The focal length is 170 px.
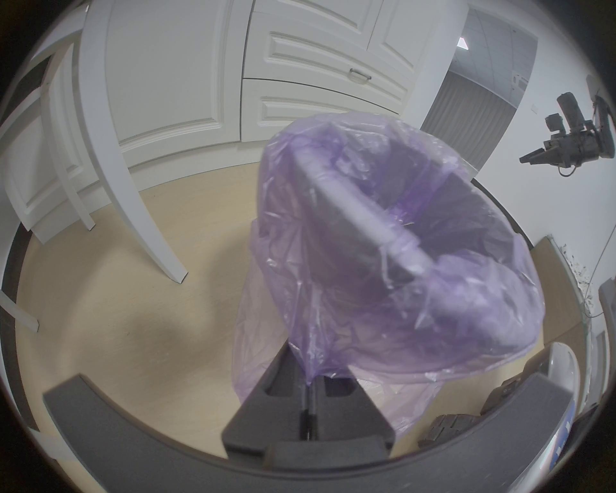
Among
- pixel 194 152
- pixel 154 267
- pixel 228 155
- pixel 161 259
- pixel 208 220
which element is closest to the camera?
pixel 161 259

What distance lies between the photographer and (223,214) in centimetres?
35.1

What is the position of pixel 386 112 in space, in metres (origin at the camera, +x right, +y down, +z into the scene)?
(0.370, -0.635, 0.603)

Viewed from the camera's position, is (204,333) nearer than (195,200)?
Yes

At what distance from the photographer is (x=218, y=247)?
298 millimetres

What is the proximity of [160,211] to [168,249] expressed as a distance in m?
0.226

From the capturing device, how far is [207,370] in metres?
0.175

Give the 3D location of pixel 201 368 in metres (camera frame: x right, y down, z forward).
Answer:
(-0.148, 0.170, 0.174)

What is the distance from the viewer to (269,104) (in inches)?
14.89

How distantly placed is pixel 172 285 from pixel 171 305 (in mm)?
36

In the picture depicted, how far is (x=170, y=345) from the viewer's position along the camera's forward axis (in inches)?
7.03

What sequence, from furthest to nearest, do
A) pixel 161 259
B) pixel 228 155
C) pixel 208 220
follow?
pixel 228 155 → pixel 208 220 → pixel 161 259

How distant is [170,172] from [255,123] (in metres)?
0.285

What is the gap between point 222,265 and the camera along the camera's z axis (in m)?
0.278

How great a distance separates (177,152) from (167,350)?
468 millimetres

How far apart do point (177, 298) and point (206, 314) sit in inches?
2.42

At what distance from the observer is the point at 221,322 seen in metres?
0.221

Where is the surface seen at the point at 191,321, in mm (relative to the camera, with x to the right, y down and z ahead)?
(-179, 113, 209)

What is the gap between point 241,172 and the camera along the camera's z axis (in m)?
0.469

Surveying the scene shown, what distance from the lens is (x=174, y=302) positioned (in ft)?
0.714

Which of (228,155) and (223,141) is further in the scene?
(228,155)

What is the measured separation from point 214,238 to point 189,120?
1.047 feet
